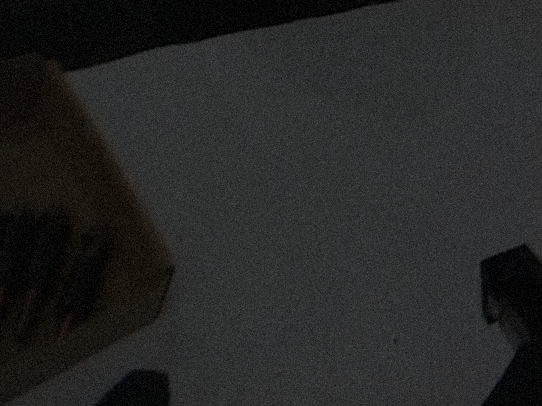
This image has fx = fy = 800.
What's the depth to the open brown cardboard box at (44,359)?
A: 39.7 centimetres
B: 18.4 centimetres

A

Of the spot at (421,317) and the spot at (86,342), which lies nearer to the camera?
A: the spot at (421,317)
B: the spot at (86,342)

B

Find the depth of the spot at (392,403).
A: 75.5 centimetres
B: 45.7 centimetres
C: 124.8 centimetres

B

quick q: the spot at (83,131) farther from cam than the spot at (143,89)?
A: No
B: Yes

A

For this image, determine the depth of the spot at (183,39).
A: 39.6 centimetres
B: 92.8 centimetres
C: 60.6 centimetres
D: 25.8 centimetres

C

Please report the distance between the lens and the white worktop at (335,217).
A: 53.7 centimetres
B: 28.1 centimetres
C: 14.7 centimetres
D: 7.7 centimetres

A

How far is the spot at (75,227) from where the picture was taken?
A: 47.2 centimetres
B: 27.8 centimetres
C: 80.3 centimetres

A

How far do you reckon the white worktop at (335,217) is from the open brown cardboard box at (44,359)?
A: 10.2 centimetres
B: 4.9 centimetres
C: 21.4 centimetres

C

